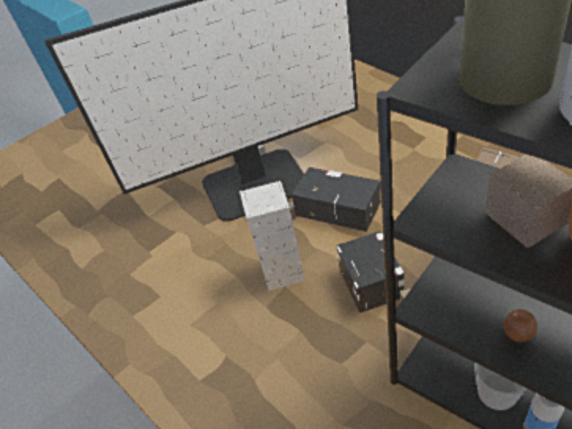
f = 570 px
**Where along the depth axis is the spot at pixel (215,98), counting from the camera?**
Roughly 1149 millimeters

**Find the distance between the spot at pixel (364,108) and the camera.**
Roughly 1475 millimeters

**I want to know how far the box at (338,197) is from the camera.**
Roughly 1160 millimeters

**Which object, the spot at pixel (336,142) or the spot at pixel (505,46), has more distance to the camera?**
The spot at pixel (336,142)

**Pick the nearer of the mug at (516,13) and the spot at pixel (426,341).**
The mug at (516,13)

